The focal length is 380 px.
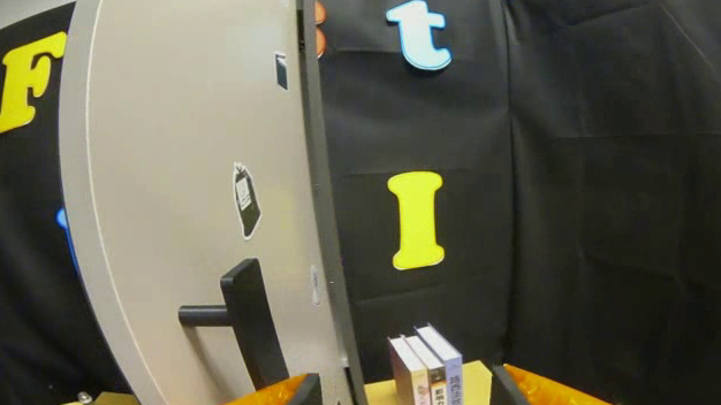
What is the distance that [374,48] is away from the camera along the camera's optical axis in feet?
3.161

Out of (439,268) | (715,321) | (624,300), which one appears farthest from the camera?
(439,268)

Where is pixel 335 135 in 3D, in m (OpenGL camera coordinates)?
(-0.066, 0.200, -0.963)

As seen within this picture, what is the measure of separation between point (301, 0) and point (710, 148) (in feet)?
2.561

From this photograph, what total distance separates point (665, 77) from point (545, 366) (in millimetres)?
1018

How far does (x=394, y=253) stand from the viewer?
39.94 inches

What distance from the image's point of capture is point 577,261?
34.69 inches

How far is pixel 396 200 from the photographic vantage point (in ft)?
3.299

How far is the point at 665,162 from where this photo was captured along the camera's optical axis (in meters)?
0.611

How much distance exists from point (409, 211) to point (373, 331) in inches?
16.10

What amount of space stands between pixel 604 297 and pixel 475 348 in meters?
0.473

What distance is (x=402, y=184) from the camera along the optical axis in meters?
1.004

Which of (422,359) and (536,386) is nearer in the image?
(536,386)

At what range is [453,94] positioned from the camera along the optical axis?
1.013 meters

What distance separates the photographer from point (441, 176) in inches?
40.29

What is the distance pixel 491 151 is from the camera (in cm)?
104.5

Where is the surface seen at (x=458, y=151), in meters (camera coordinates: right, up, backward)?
(0.274, 0.167, -1.027)

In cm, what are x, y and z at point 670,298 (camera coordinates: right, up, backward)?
(68.4, -24.2, -60.4)

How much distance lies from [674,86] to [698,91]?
62mm

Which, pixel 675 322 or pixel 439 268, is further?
pixel 439 268

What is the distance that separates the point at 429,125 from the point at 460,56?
27.2cm

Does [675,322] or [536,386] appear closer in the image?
[536,386]

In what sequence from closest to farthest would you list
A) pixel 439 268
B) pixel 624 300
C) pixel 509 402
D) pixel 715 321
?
pixel 509 402
pixel 715 321
pixel 624 300
pixel 439 268
